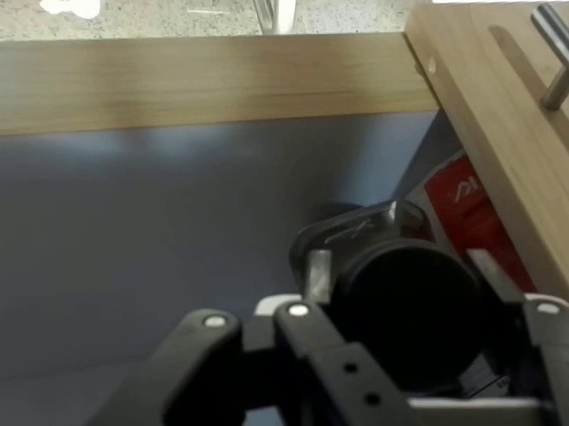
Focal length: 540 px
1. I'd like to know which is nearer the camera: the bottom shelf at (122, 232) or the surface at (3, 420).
bottom shelf at (122, 232)
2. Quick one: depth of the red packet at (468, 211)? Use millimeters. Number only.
295
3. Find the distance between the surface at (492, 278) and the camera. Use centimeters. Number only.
14.8
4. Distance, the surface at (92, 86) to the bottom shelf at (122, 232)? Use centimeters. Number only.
8.5
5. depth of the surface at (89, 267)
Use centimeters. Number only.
32.9
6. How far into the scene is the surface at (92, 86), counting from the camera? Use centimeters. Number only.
26.4
